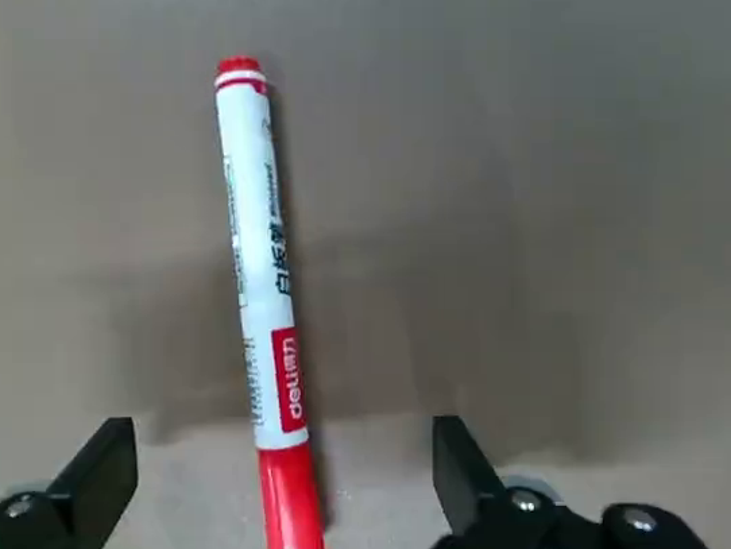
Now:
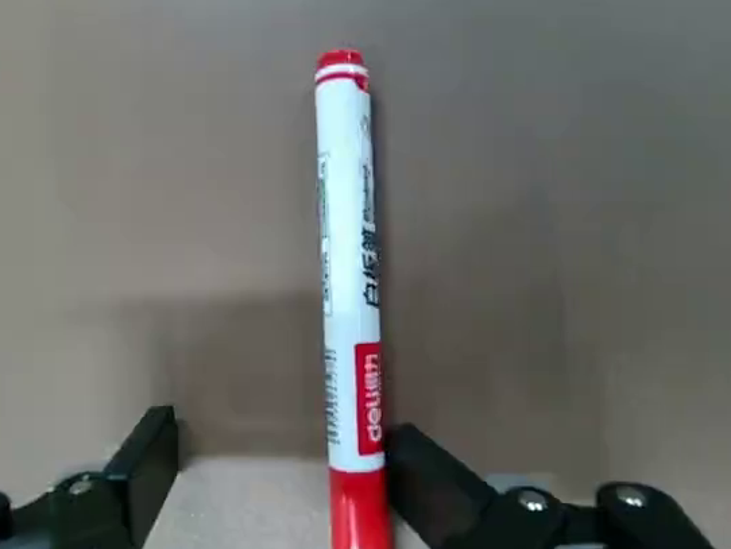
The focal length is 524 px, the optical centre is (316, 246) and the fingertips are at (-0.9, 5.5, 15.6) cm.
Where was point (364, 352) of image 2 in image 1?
[281, 337]
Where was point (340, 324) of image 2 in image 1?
[256, 313]
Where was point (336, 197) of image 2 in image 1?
[241, 196]
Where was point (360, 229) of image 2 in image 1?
[268, 224]
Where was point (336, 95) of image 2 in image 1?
[234, 100]
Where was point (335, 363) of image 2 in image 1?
[253, 350]
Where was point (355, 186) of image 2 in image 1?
[259, 185]
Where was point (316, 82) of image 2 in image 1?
[216, 88]
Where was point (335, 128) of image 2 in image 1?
[235, 132]
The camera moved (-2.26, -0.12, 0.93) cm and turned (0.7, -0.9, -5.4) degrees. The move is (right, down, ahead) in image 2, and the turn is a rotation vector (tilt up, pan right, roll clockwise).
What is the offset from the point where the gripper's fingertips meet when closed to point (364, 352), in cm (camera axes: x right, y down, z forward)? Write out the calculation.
Match in image 1: (281, 337)
Lens distortion: small
Without the rotation = (281, 337) rotated by (-0.7, 0.9, 5.4) degrees = (280, 340)
Parallax in x = 280 - 364 = -84 px
Pixels from centre = 280 - 316 = -36 px
Depth = (focal length × move right - pixels from centre × move ahead) / parallax = (524 × (-2.26) - (-36) × 0.93) / (-84) = (-1184.24 - (-33.48)) / (-84) = -1150.76 / (-84) = 13.7 cm
Right of the camera = (x - centre x) × depth / focal length = (364 - 316) × 13.7 / 524 = 1.3 cm
Down from the camera = (y - centre y) × depth / focal length = (352 - 246) × 13.7 / 524 = 2.8 cm
From the fingertips = (right, down, depth) - fingertips = (1.3, 2.8, 13.7) - (-0.9, 5.5, 15.6) = (2.2, -2.7, -1.9) cm
Is that point where the fingertips would close? no
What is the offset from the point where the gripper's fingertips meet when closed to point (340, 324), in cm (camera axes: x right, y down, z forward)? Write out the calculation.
Match in image 1: (256, 313)
Lens distortion: small
Without the rotation = (256, 313) rotated by (-0.7, 0.9, 5.4) degrees = (258, 314)
Parallax in x = 258 - 340 = -82 px
Pixels from centre = 258 - 316 = -58 px
Depth = (focal length × move right - pixels from centre × move ahead) / parallax = (524 × (-2.26) - (-58) × 0.93) / (-82) = (-1184.24 - (-53.94)) / (-82) = -1130.3 / (-82) = 13.8 cm
Right of the camera = (x - centre x) × depth / focal length = (340 - 316) × 13.8 / 524 = 0.6 cm
Down from the camera = (y - centre y) × depth / focal length = (324 - 246) × 13.8 / 524 = 2.1 cm
From the fingertips = (right, down, depth) - fingertips = (0.6, 2.1, 13.8) - (-0.9, 5.5, 15.6) = (1.5, -3.4, -1.8) cm
Is that point where the fingertips would close? no
